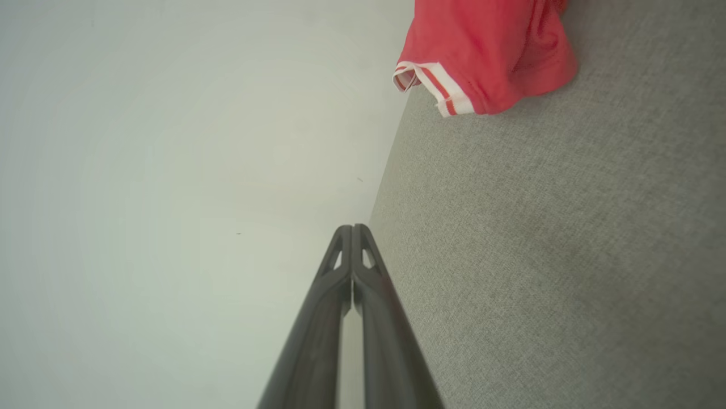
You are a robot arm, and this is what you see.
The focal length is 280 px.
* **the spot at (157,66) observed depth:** 42.9 cm
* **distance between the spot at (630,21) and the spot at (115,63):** 60.8 cm
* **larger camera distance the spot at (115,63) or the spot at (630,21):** the spot at (115,63)
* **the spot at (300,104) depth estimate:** 49.3 cm
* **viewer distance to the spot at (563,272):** 15.0 cm
